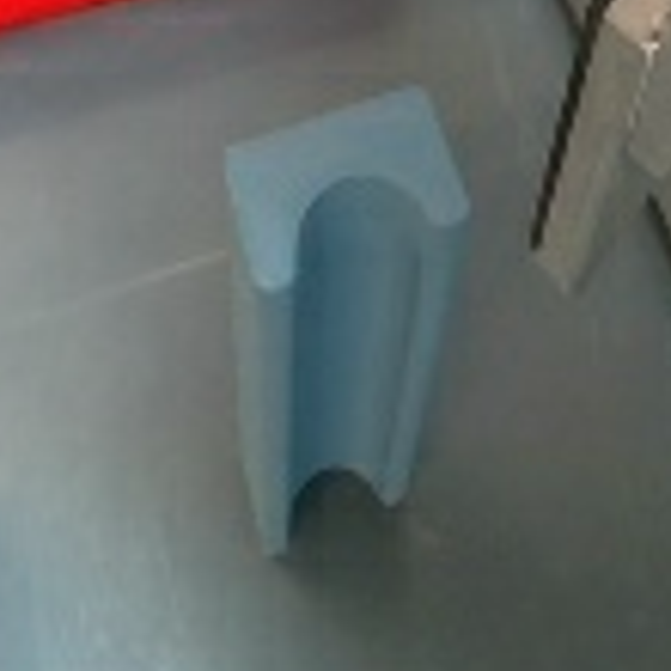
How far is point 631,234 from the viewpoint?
28.4 cm

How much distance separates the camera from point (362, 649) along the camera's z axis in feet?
0.780

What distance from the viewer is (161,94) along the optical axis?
295mm

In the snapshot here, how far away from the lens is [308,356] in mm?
205

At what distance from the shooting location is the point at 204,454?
25.3 centimetres

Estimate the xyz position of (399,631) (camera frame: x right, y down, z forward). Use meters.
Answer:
(0.015, 0.053, 0.240)

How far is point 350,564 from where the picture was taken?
0.245 m

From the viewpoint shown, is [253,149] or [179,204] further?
[179,204]

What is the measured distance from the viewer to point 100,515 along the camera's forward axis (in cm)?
24.6

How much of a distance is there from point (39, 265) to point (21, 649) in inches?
3.18

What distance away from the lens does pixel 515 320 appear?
0.891 ft

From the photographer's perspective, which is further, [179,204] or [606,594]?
[179,204]

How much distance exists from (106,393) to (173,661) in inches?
2.23

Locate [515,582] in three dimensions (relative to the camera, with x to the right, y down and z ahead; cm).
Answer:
(4.5, 4.5, 24.6)

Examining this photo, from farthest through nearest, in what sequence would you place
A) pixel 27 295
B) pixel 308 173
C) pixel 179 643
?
pixel 27 295
pixel 179 643
pixel 308 173

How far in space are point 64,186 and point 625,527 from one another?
0.566 feet

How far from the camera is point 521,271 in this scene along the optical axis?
27.7 centimetres

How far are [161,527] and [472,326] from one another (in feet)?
0.309

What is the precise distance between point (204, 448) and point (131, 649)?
4.2 centimetres

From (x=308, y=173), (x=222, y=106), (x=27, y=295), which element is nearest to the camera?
(x=308, y=173)

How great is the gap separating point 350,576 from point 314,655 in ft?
0.056

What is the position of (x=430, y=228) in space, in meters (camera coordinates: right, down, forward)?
(0.016, -0.014, 0.165)

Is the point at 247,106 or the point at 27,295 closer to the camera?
the point at 27,295
